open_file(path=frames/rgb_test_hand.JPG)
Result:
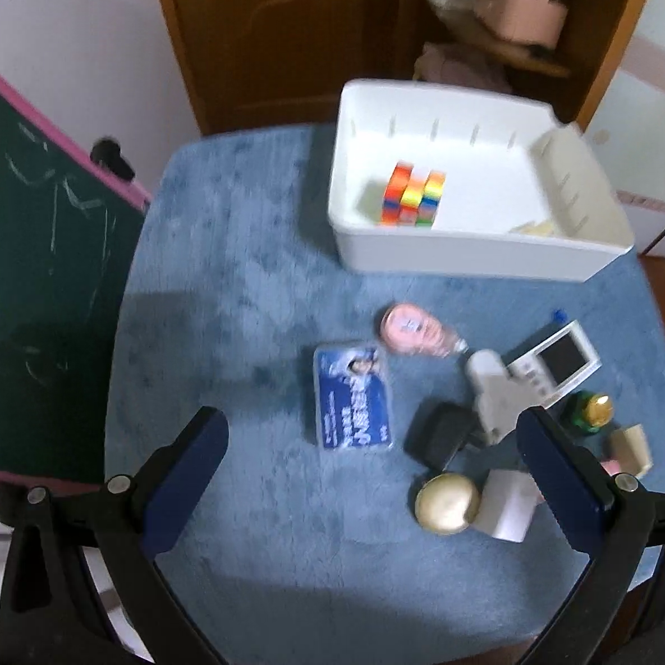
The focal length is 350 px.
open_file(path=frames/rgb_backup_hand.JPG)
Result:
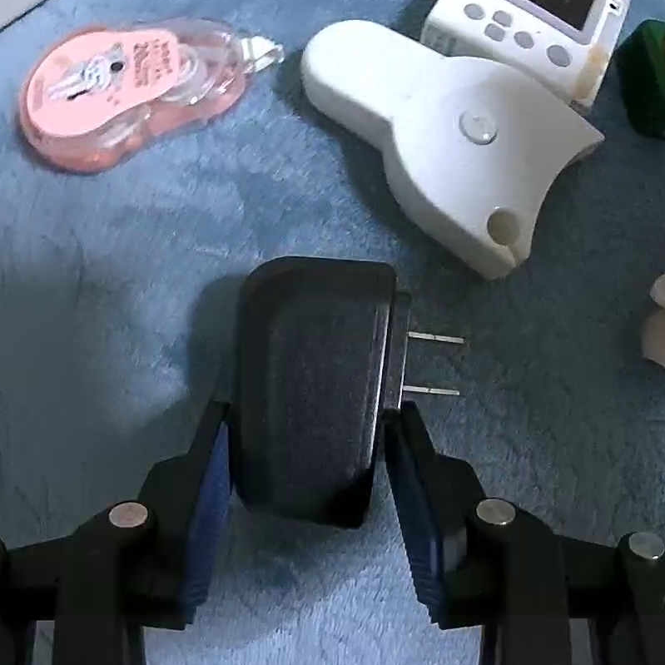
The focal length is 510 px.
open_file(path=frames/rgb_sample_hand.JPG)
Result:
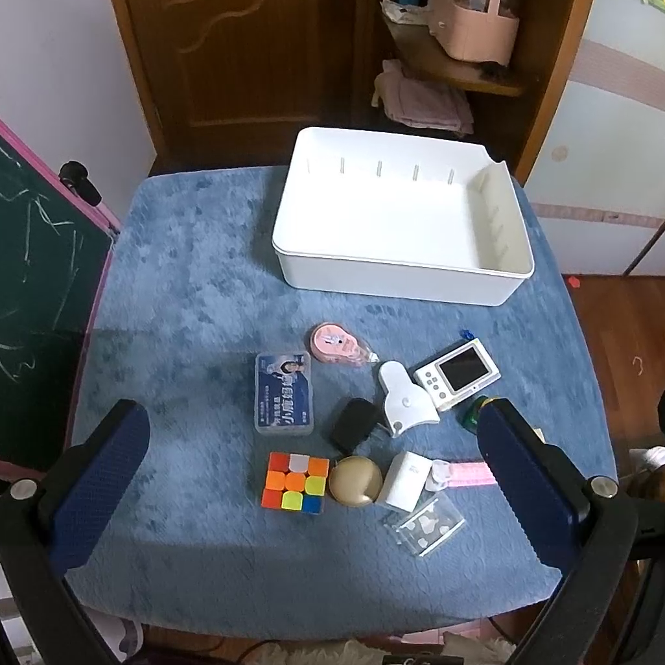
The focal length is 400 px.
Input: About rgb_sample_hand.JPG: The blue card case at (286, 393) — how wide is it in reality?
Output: 58 millimeters, roughly.
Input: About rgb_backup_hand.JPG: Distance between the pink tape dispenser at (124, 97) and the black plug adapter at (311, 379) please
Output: ~91 millimeters
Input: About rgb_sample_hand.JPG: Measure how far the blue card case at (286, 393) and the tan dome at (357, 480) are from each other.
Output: They're about 112 millimeters apart.
